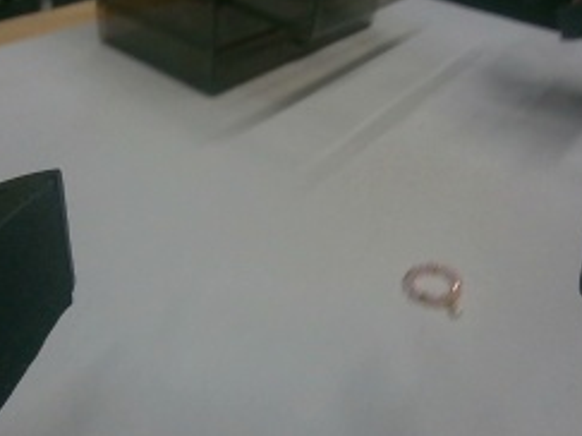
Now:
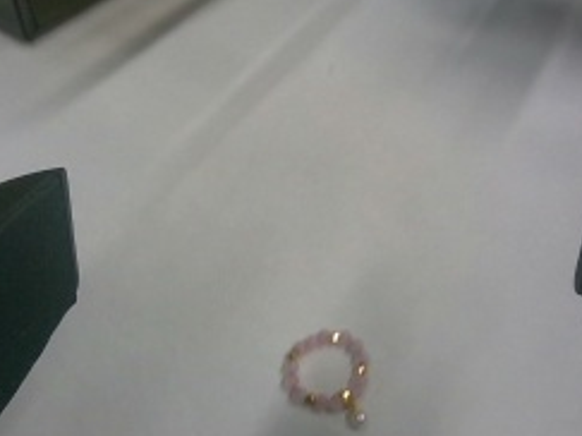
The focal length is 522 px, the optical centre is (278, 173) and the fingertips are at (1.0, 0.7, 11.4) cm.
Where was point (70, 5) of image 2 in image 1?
[241, 76]
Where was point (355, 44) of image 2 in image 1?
[439, 113]
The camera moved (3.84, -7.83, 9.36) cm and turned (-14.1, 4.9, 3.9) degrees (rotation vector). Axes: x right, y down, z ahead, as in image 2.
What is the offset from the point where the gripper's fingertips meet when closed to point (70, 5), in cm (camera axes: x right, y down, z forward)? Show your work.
Same point in image 1: (241, 76)
Lens distortion: small
With the camera's turn undone = (241, 76) rotated by (14.1, -4.9, -3.9) degrees = (179, -63)
Shift in x = 179 - 70 = 109 px
Pixels from centre = 179 - 278 = -99 px
Depth = (focal length * move right - pixels from centre * move ahead) / shift = (522 * 3.84 - (-99) * 9.36) / 109 = (2004.48 - (-926.64)) / 109 = 2931.12 / 109 = 26.9 cm
Right of the camera = (x - centre x) * depth / focal length = (70 - 278) * 26.9 / 522 = -10.7 cm
Down from the camera = (y - centre y) * depth / focal length = (5 - 173) * 26.9 / 522 = -8.7 cm
From the fingertips = (right, down, depth) - fingertips = (-10.7, -8.7, 26.9) - (1.0, 0.7, 11.4) = (-11.7, -9.4, 15.5) cm
If I closed now, would that point be between the fingertips? no
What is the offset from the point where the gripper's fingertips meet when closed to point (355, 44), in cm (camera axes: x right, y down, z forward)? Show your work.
Same point in image 1: (439, 113)
Lens distortion: small
With the camera's turn undone = (439, 113) rotated by (14.1, -4.9, -3.9) degrees = (391, -31)
Shift in y = -31 - 44 = -75 px
Pixels from centre = -31 - 173 = -204 px
Depth = (focal length * move down - pixels from centre * move ahead) / shift = (522 * (-7.83) - (-204) * 9.36) / (-75) = (-4087.26 - (-1909.44)) / (-75) = -2177.82 / (-75) = 29.0 cm
Right of the camera = (x - centre x) * depth / focal length = (355 - 278) * 29.0 / 522 = 4.3 cm
Down from the camera = (y - centre y) * depth / focal length = (44 - 173) * 29.0 / 522 = -7.2 cm
From the fingertips = (right, down, depth) - fingertips = (4.3, -7.2, 29.0) - (1.0, 0.7, 11.4) = (3.3, -7.9, 17.6) cm
If I closed now, would that point be between the fingertips? no
